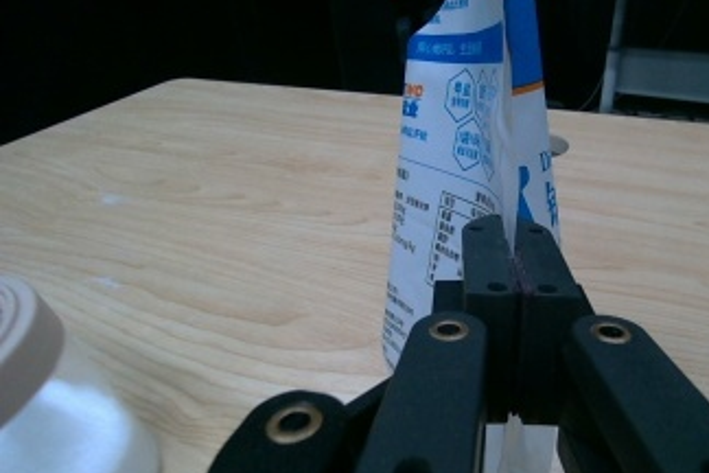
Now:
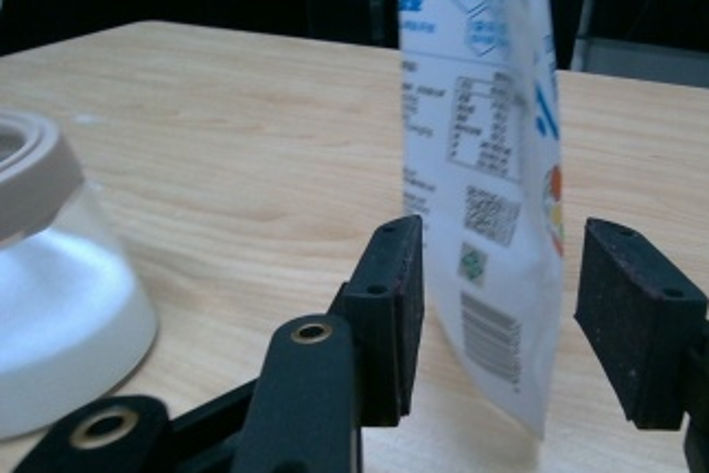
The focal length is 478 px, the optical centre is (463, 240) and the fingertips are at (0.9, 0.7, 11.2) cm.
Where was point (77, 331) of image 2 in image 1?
out of view
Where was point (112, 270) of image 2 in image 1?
[109, 422]
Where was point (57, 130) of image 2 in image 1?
[34, 299]
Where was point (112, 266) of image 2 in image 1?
[109, 416]
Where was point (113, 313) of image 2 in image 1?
out of view
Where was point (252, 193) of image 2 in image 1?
[266, 289]
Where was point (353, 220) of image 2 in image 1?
[368, 321]
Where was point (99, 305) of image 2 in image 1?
out of view
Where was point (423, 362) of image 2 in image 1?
out of view
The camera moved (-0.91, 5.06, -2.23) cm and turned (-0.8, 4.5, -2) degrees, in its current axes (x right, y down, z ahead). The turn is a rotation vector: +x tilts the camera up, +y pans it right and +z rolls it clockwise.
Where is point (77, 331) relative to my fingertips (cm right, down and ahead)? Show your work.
Same point in image 1: out of view, so can't triangulate
Depth: about 16.5 cm
Right of the camera: about -13.5 cm
Down from the camera: about 3.2 cm
From the fingertips = (right, down, depth) - fingertips = (-13.5, 3.2, 16.5) - (0.9, 0.7, 11.2) = (-14.4, 2.5, 5.3) cm
Is that point where the fingertips would close? no
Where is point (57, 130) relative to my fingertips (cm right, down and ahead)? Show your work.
Same point in image 1: (34, 299)
Lens distortion: small
With the camera's turn undone = (34, 299) rotated by (0.8, -4.5, 2) degrees = (-40, 280)
Shift in y = 280 - 130 = 150 px
Pixels from centre = 280 - 240 = 40 px
Depth = (focal length * move down - pixels from centre * move ahead) / shift = (478 * 5.06 - 40 * (-2.23)) / 150 = (2418.68 - (-89.2)) / 150 = 2507.88 / 150 = 16.7 cm
Right of the camera = (x - centre x) * depth / focal length = (57 - 463) * 16.7 / 478 = -14.2 cm
Down from the camera = (y - centre y) * depth / focal length = (130 - 240) * 16.7 / 478 = -3.8 cm
From the fingertips = (right, down, depth) - fingertips = (-14.2, -3.8, 16.7) - (0.9, 0.7, 11.2) = (-15.1, -4.5, 5.5) cm
Is that point where the fingertips would close? no
